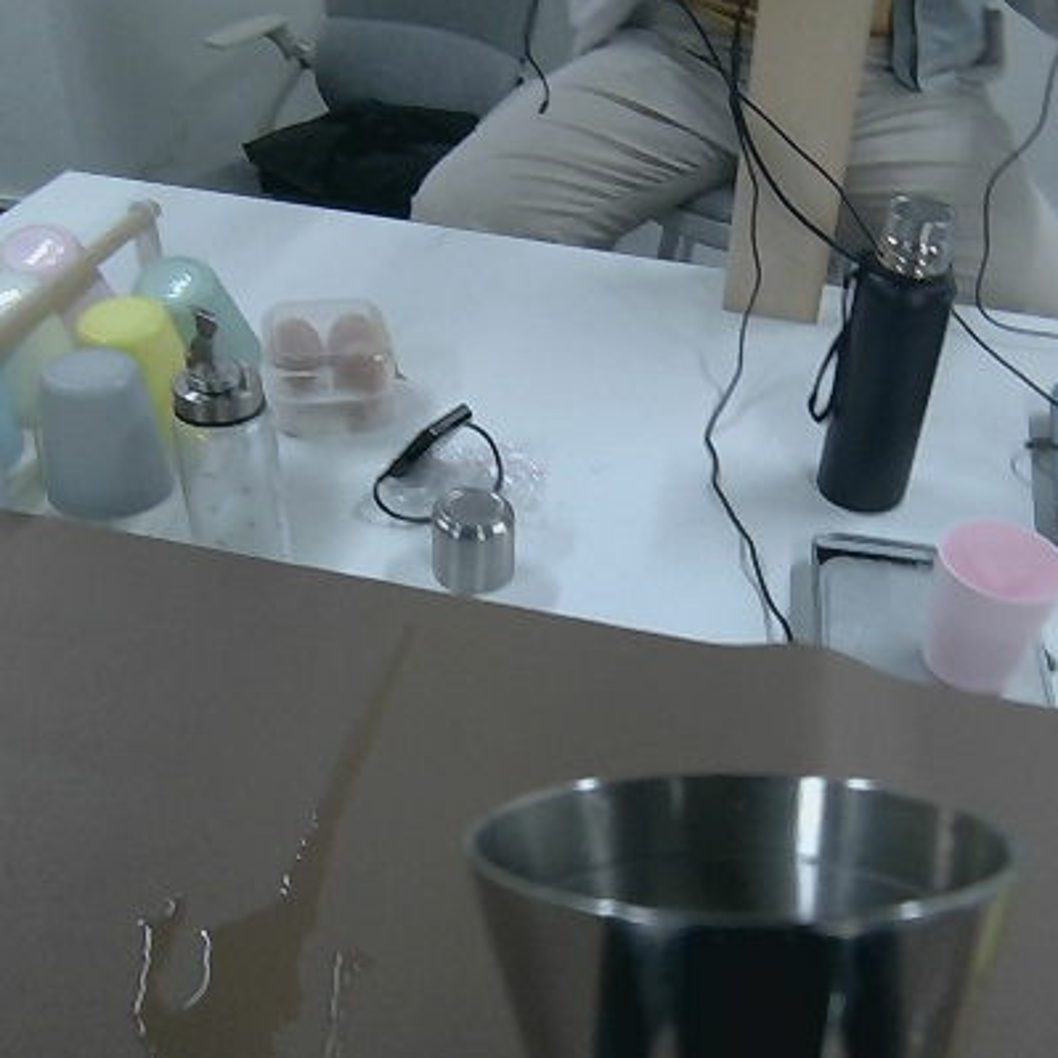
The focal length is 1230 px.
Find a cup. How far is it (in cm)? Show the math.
Position in the image: (1000, 579)
Endpoints: (932, 578), (1038, 632)
Span in pixels = √((1038 - 932)² + (632 - 578)²) = 119 px
True span ≈ 6.6 cm
Distance = focal length × true span / span in pixels = 1230 × 6.6 / 119 = 68.2 cm
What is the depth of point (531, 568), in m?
0.863
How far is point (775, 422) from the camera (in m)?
1.038
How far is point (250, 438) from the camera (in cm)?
71.8
